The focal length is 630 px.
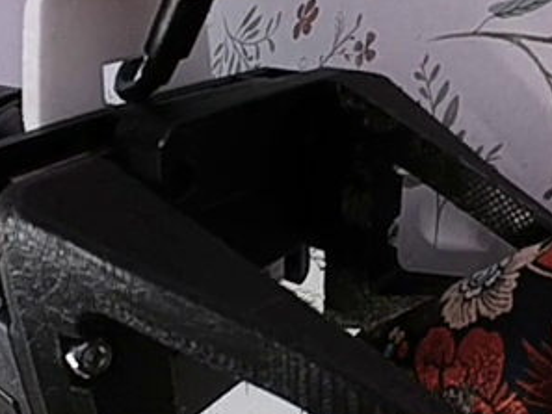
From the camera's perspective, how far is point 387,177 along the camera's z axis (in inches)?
5.84

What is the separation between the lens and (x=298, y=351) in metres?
0.077

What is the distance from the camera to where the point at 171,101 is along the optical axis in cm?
12.8

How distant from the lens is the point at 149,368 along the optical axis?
0.329ft

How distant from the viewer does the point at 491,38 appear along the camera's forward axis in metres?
0.161

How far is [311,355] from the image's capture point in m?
0.076

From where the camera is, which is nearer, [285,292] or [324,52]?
[285,292]

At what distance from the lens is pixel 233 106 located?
124 mm

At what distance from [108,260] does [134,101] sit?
54mm

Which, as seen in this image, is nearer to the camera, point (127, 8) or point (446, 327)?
point (446, 327)

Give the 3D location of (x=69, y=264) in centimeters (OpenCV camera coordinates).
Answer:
(-2.8, 0.8, 8.2)

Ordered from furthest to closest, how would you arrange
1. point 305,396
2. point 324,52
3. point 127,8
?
point 324,52 > point 127,8 > point 305,396

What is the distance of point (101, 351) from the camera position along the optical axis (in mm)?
92

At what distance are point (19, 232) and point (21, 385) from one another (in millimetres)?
33

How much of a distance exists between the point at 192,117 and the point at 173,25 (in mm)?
19

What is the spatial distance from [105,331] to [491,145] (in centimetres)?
10.9

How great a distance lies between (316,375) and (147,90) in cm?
7.5

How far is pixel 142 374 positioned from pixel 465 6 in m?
0.135

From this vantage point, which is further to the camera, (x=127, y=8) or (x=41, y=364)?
(x=127, y=8)

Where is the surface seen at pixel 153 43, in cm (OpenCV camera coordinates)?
(-2.4, -3.2, 12.2)

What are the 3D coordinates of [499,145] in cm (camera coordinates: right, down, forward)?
(5.7, -1.6, 15.4)

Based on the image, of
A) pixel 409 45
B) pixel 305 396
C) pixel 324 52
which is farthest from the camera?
pixel 324 52

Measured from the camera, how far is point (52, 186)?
88 millimetres
